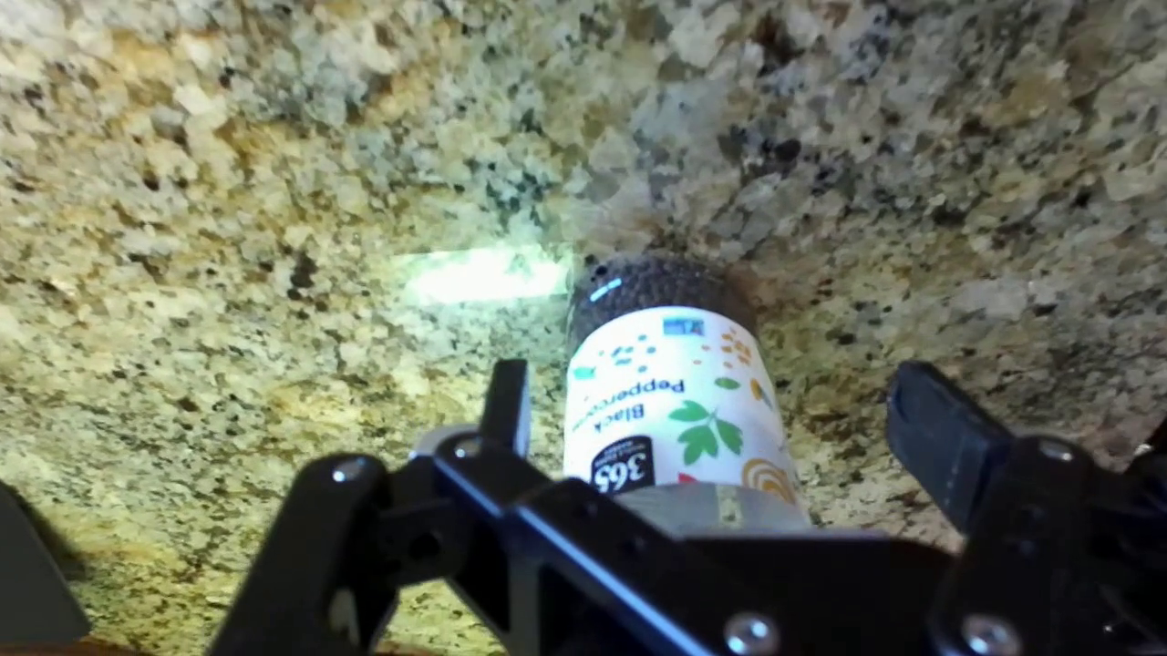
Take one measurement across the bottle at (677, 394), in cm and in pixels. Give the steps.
Physical span ~ 6.2 cm
Endpoints: (567, 398), (774, 391)
Apparent span = sqrt((774 - 567)**2 + (398 - 391)**2) = 207 px
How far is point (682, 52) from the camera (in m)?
0.183
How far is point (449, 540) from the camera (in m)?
0.116
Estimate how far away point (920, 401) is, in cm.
14.6
